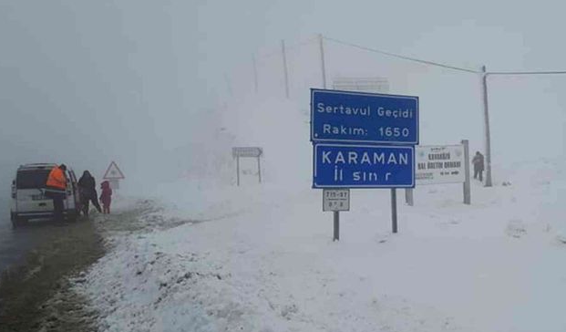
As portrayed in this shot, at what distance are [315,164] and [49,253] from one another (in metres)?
6.74

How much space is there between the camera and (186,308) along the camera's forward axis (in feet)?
23.0

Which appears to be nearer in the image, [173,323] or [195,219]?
[173,323]

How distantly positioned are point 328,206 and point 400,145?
185 cm

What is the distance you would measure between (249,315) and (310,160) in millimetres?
33077

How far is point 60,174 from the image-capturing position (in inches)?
788

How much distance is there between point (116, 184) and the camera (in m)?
31.1

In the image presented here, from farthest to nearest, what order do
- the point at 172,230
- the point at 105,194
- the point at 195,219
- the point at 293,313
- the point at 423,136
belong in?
the point at 423,136 → the point at 105,194 → the point at 195,219 → the point at 172,230 → the point at 293,313

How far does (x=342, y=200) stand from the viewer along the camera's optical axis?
10.6 m

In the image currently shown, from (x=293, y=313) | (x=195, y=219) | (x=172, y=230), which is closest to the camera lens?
(x=293, y=313)

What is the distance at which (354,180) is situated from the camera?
1051cm

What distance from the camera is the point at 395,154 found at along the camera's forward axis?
10.9 m

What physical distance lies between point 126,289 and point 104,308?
0.79 metres

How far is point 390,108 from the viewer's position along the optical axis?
35.4 ft

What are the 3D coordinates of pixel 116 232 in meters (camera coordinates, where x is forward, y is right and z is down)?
(15.75, -4.65, 1.84)

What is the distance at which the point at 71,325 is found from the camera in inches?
288

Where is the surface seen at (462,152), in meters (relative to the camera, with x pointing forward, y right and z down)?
(16.61, 5.26, -0.39)

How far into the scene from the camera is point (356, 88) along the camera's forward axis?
42.3 m

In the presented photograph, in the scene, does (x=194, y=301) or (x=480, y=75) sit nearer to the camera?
(x=194, y=301)

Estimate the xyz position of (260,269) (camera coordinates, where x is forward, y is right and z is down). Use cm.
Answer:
(902, -36, 165)

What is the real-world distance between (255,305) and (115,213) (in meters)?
16.3

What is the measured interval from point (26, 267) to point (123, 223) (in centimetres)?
689
